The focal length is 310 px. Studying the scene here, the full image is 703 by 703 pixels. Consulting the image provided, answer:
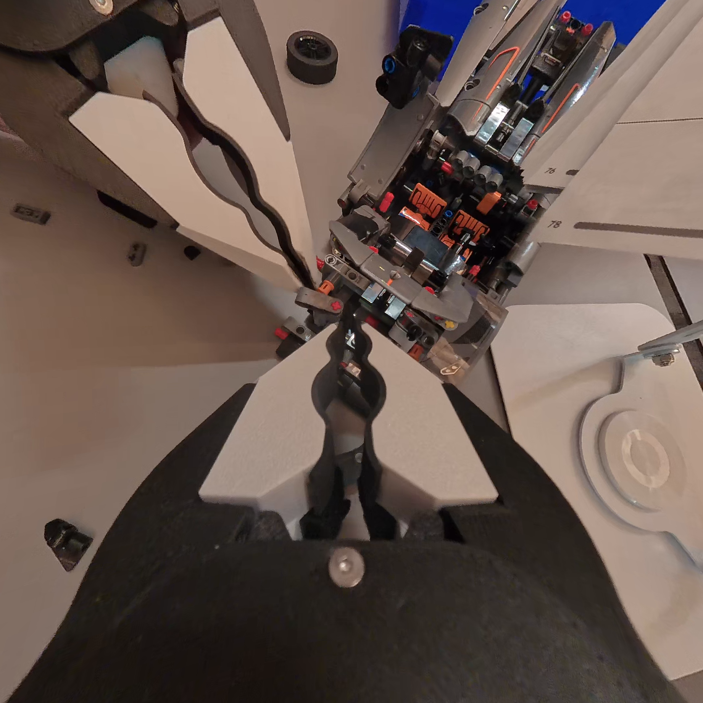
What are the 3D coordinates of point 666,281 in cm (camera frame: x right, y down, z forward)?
(27.7, -6.1, 27.3)

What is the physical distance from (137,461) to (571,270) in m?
0.33

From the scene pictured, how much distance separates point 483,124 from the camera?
0.18 meters

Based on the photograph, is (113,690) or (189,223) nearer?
(113,690)

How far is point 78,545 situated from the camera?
13.8 cm

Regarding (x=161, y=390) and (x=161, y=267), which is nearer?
(x=161, y=390)

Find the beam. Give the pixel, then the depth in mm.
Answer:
[318,300], 151 mm

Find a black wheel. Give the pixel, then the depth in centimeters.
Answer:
(311, 56), 26.5 centimeters

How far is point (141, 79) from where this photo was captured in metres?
0.12

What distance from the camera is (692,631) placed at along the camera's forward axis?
17.8 centimetres

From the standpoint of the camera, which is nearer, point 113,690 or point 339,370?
point 113,690

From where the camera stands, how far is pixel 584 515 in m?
0.19

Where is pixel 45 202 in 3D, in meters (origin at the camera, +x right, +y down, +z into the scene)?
(-0.190, -0.093, 0.191)

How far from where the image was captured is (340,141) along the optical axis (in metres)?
0.25

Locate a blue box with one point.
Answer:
(431,12)

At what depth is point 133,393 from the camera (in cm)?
16.8

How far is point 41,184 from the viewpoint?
0.19m

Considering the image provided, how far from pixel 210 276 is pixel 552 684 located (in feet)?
0.71

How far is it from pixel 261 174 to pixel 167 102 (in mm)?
46

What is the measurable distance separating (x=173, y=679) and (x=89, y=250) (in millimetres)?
227
